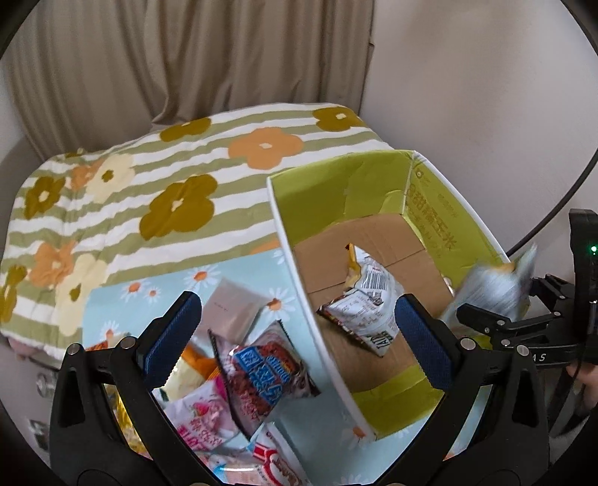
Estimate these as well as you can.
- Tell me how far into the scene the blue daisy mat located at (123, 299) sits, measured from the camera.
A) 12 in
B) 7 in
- A
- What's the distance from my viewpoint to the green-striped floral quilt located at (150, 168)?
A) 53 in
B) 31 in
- B
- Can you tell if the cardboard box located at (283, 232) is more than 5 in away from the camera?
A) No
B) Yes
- B
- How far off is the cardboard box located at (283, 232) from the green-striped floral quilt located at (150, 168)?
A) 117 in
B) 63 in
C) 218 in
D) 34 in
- D
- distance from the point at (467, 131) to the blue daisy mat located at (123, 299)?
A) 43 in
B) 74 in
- A
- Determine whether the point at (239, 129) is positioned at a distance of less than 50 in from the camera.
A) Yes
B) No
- A
